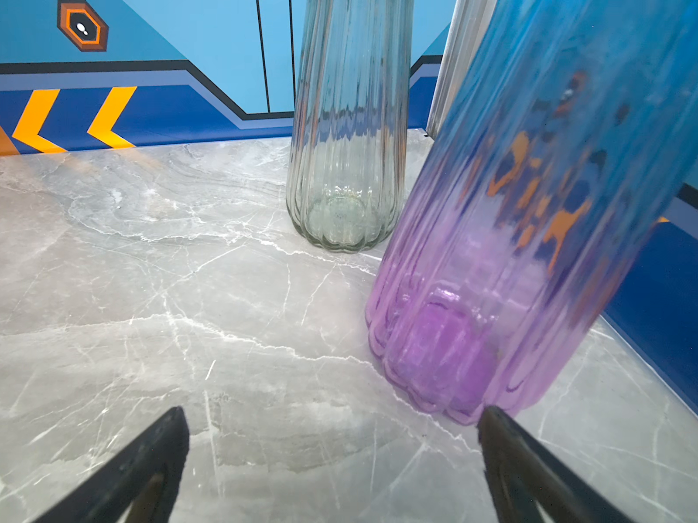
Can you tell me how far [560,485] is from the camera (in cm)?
6.6

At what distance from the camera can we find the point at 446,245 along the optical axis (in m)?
0.129

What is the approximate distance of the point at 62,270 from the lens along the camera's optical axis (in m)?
0.219

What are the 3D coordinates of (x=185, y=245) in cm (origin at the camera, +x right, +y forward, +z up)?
(-14.3, 24.8, 1.3)

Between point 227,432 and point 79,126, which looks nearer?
point 227,432

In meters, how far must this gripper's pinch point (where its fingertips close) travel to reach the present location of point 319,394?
0.088

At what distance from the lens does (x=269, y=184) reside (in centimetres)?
31.8

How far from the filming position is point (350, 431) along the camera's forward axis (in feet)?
0.548

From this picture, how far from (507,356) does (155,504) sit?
0.451ft

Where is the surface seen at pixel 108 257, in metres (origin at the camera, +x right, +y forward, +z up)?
(-0.199, 0.231, 0.003)

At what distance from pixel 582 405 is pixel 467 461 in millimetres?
84

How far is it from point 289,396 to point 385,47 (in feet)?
0.649

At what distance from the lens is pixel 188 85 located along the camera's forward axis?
0.358m

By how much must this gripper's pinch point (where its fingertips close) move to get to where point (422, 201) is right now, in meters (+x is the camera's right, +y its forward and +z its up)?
(0.040, 0.039, 0.073)

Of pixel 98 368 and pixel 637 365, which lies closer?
pixel 98 368

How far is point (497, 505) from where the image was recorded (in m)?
0.088

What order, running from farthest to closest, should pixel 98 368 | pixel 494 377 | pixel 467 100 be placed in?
pixel 98 368, pixel 494 377, pixel 467 100

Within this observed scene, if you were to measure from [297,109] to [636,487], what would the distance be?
28.8 cm

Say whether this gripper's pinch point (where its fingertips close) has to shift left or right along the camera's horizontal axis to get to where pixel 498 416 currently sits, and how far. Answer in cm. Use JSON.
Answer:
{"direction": "right", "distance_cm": 4.9}

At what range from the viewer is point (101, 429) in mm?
155

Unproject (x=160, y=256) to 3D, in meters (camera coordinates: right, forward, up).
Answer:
(-0.158, 0.237, 0.004)

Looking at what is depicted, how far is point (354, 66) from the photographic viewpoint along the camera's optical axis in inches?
6.86

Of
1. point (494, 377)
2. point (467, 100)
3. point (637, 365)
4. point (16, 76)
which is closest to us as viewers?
point (467, 100)

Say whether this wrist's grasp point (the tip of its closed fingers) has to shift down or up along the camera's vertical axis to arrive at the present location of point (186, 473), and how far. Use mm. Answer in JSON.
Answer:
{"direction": "down", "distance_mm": 53}

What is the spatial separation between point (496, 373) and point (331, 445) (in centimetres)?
9.2

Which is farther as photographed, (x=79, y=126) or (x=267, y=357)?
(x=79, y=126)

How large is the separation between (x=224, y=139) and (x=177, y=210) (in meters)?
0.181
